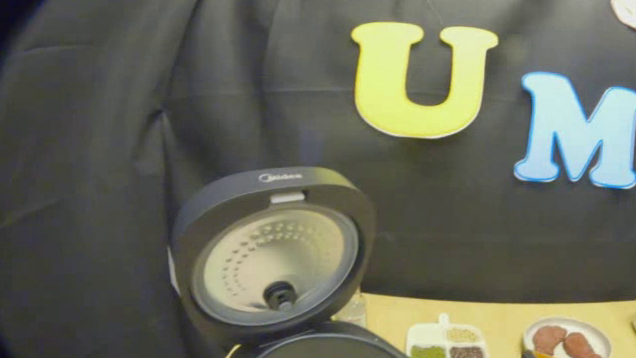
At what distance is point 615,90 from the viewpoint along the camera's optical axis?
0.52 m

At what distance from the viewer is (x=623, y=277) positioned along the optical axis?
0.57m

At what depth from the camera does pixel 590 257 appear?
0.61 meters

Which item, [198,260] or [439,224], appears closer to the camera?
[198,260]

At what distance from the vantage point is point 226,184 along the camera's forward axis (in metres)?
0.30

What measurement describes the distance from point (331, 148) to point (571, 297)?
84.6cm

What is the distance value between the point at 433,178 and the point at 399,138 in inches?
5.53

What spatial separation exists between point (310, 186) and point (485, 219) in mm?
588

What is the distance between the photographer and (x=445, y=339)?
556 mm

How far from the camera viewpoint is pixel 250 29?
2.748ft

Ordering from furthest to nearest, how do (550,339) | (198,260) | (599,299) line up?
(599,299) → (550,339) → (198,260)

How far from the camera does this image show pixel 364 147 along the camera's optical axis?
79.0 cm

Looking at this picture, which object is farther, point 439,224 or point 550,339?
point 439,224

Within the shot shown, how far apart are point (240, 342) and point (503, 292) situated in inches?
28.34

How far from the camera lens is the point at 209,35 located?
0.86m

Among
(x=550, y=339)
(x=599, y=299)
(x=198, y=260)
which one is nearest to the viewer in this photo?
(x=198, y=260)

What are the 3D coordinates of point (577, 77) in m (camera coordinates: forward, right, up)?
(0.562, 0.600, 0.319)

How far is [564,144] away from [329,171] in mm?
628

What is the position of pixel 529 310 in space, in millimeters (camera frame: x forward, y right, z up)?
(622, 521, -391)

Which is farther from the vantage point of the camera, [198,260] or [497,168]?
[497,168]

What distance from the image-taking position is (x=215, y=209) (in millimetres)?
278

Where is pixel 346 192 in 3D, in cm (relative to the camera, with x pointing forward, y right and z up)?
(34.1, 3.1, -1.6)

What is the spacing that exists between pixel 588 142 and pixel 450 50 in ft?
1.45
